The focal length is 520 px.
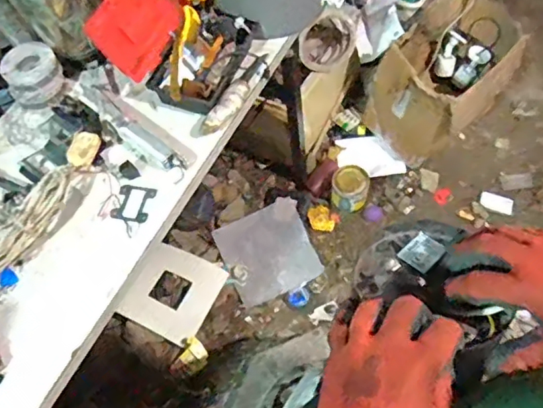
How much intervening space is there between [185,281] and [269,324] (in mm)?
270

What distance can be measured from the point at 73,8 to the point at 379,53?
891mm

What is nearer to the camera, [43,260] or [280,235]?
[43,260]

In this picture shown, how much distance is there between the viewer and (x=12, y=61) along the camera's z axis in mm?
908

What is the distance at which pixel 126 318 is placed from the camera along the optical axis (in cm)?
141.1

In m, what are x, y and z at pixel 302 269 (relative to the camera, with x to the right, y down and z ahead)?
(0.090, 0.189, 1.489)

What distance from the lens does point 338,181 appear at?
1.47 meters

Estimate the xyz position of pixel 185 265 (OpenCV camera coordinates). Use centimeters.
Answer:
(-24.9, 17.7, 149.8)

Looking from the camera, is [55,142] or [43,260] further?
[55,142]

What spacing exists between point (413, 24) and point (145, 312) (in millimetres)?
1090

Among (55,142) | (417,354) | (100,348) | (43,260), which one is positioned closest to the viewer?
(417,354)

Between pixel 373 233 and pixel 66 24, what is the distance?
0.99 m

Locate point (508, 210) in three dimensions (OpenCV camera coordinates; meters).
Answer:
(0.691, 0.018, 1.517)

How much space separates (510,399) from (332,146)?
132.8 cm

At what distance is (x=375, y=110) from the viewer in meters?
1.52

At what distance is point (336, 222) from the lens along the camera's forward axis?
1.54 metres

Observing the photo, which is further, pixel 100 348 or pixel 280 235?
pixel 280 235

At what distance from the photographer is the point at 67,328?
74.7 cm

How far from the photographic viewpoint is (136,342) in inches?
55.71

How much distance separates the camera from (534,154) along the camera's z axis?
5.146 ft

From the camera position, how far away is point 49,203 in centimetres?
80.5

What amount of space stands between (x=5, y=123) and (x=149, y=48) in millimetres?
291

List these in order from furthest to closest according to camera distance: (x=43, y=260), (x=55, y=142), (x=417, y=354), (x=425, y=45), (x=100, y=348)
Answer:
(x=425, y=45), (x=100, y=348), (x=55, y=142), (x=43, y=260), (x=417, y=354)
